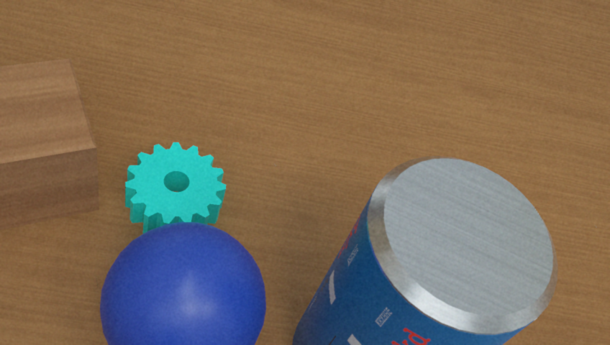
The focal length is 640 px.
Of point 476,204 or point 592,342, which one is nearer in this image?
point 476,204

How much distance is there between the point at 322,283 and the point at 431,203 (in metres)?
0.07

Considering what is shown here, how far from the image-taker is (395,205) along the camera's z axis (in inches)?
8.14

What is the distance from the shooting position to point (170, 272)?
23.6 centimetres

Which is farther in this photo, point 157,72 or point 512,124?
point 512,124

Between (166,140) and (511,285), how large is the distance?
0.699ft

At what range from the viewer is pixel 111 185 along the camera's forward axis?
32.8 cm

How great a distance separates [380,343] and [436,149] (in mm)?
200

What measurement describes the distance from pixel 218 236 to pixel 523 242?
0.12m

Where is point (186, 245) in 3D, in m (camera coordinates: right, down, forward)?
(-0.045, 0.028, 0.244)

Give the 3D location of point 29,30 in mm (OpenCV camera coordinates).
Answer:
(-160, -82, 374)

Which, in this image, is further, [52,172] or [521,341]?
[521,341]

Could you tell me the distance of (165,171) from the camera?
0.32 metres

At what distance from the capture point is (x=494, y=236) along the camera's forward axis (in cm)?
20.9

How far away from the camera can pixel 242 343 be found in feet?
0.81

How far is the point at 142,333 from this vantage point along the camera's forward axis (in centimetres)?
23.3

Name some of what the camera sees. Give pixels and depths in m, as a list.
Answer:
- ball (183, 290): 0.234 m
- can (436, 263): 0.197 m

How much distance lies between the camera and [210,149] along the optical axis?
35.5cm
